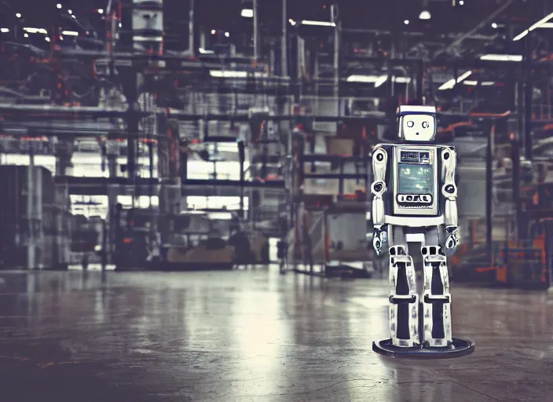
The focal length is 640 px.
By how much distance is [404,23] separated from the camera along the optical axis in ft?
53.6

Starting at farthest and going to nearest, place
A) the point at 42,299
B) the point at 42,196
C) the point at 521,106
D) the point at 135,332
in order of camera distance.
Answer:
the point at 42,196 > the point at 521,106 > the point at 42,299 > the point at 135,332

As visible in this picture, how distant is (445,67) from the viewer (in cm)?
1706

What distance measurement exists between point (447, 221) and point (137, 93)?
43.5ft

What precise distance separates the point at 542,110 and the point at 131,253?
39.5ft

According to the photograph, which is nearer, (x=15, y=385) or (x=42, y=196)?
(x=15, y=385)

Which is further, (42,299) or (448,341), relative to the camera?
(42,299)

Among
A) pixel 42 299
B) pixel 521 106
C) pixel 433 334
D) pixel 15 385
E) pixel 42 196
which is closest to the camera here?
pixel 15 385

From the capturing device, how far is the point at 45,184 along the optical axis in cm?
1788

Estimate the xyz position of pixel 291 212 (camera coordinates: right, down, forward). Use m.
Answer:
(0.43, 0.32, 17.98)

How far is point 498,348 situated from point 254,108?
507 inches

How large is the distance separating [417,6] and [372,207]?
1132cm

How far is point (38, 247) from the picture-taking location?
57.1ft

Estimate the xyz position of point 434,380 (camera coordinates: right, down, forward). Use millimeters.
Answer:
(1122, 1272, 4512)

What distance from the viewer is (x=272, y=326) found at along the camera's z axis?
7.17 m

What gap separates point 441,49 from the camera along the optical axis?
61.0 feet

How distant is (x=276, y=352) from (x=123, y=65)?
43.4 ft

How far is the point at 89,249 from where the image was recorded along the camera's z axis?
58.5ft

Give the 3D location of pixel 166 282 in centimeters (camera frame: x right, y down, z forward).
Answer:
(-240, 178, 1395)

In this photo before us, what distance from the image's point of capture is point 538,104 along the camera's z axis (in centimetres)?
1808

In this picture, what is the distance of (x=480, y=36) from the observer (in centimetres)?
1747

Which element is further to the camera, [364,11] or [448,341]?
[364,11]

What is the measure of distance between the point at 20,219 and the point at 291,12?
920 cm
